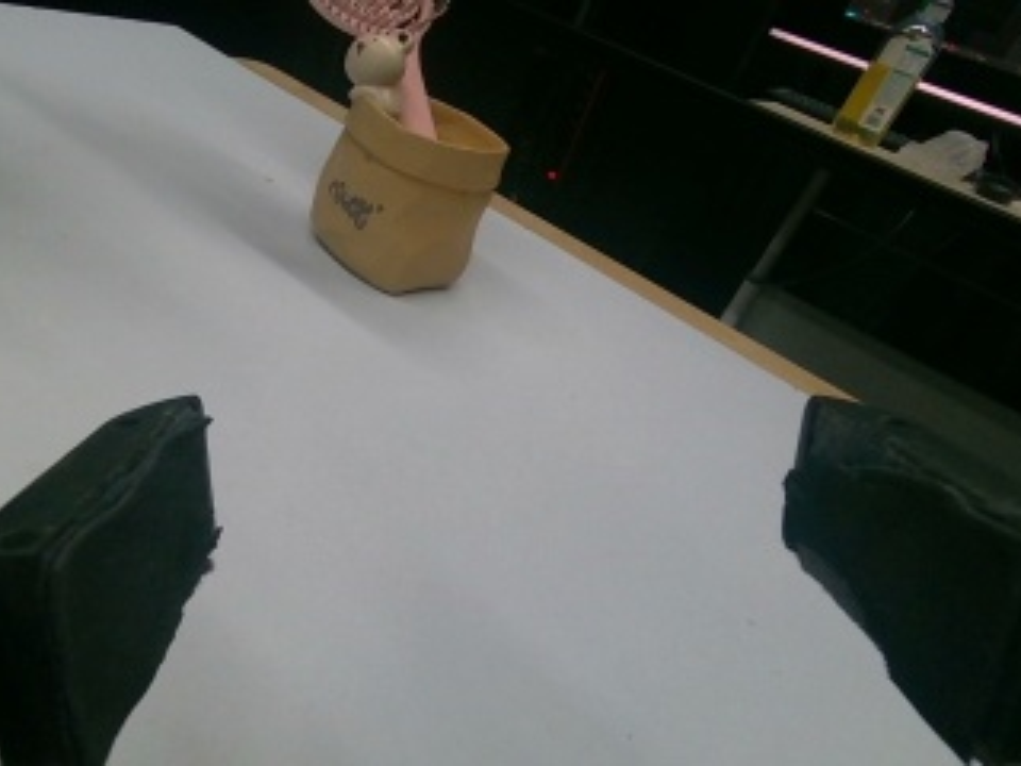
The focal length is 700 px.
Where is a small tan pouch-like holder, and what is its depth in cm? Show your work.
Location: (403, 183)
Opposite edges: (328, 165), (477, 221)
Apparent span = √((477 - 328)² + (221 - 165)²) = 159 px
Actual span ≈ 7.6 cm
Depth = focal length · actual span / apparent span = 700 · 7.6 / 159 = 33.5 cm
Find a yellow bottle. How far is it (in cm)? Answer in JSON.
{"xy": [888, 84], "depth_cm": 109.7}
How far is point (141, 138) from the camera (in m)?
0.394
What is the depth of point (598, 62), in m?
1.138
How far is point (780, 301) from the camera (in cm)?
160.0
